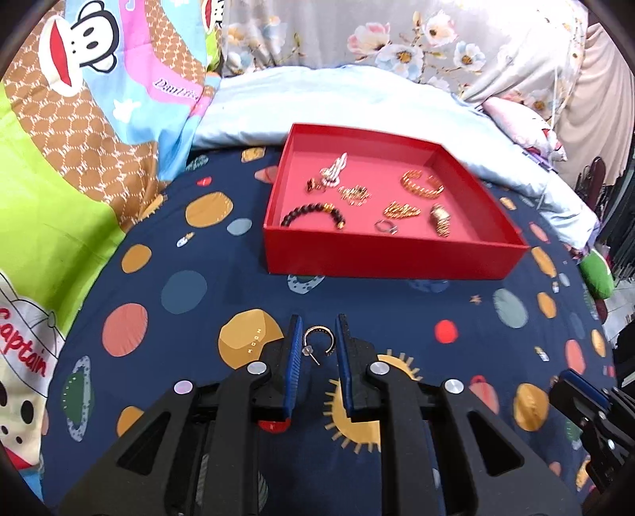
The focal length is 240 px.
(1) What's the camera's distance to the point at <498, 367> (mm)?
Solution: about 144 millimeters
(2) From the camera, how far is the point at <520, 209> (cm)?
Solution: about 33.0 centimeters
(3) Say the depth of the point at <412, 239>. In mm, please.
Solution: about 161 millimeters
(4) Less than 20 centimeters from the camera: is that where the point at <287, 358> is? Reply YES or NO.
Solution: YES
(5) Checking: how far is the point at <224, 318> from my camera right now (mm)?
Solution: about 162 millimeters
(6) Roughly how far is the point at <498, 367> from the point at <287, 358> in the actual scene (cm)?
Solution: about 17.8 centimeters
